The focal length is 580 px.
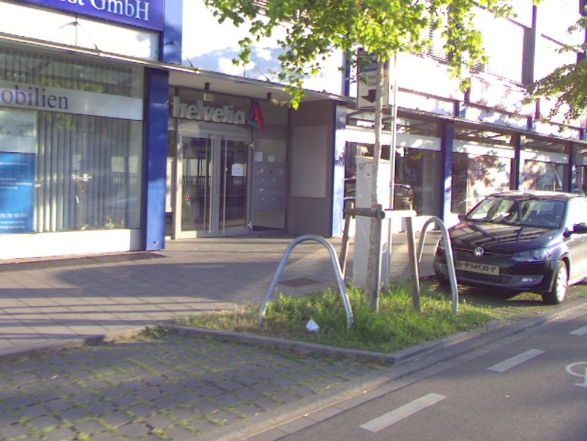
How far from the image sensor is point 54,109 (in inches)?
336

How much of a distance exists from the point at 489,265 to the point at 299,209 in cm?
643

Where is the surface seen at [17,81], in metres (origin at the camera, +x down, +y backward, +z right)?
(-1.93, -7.84, -3.99)

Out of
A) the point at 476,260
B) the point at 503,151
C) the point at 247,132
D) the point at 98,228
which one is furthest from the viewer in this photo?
the point at 503,151

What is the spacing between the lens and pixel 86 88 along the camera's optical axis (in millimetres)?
9289

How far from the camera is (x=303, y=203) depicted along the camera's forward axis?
46.3 feet

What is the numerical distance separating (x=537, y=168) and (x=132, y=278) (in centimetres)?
1876

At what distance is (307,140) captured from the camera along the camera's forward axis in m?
14.0

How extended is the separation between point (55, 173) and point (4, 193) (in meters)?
1.10

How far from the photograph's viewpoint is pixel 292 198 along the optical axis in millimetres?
14338

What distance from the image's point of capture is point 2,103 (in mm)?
7734

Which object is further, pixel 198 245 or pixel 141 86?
pixel 198 245

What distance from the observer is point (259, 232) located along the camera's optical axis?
13400 mm

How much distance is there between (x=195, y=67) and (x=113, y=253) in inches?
123

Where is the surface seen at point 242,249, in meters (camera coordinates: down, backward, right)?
(0.50, -10.49, -0.94)

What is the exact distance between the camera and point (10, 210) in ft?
26.5

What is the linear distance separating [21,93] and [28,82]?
22 cm

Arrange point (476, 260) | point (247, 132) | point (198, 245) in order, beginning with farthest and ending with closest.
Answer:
point (247, 132) > point (198, 245) > point (476, 260)

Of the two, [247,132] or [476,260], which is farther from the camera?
[247,132]

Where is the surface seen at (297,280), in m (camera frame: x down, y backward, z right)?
(0.78, -8.13, 0.02)

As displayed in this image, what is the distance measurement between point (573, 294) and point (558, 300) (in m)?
0.64

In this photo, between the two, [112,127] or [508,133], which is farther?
[508,133]

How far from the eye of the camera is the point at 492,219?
921 centimetres
